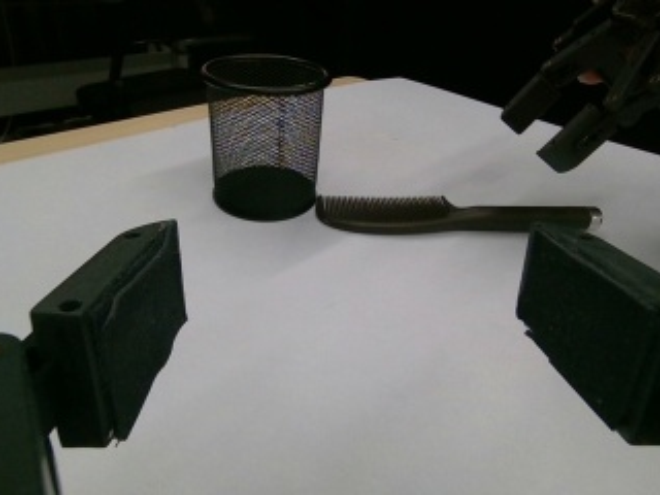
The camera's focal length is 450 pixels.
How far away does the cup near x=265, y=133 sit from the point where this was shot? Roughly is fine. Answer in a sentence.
Looking through the camera, the cup near x=265, y=133 is about 29 cm away.

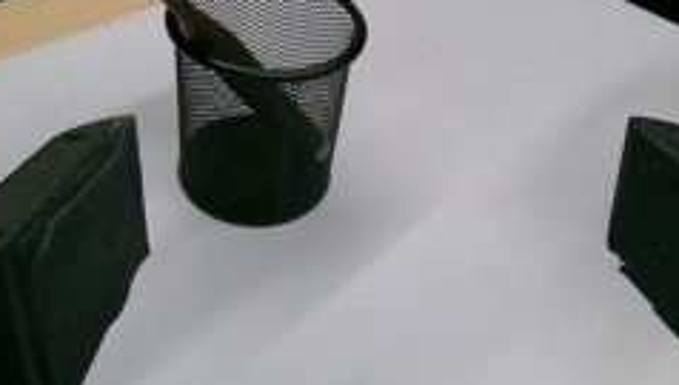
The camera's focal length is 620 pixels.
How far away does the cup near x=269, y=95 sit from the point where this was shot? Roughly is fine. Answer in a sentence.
Looking through the camera, the cup near x=269, y=95 is about 26 cm away.

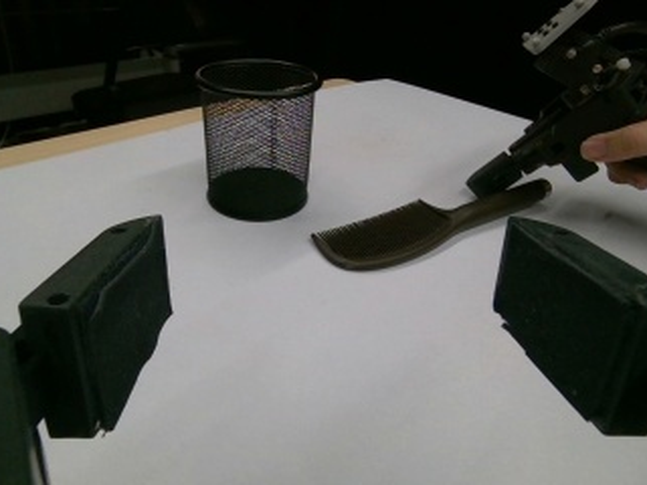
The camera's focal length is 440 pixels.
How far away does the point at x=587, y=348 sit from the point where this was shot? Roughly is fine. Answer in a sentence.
Looking through the camera, the point at x=587, y=348 is about 8 cm away.

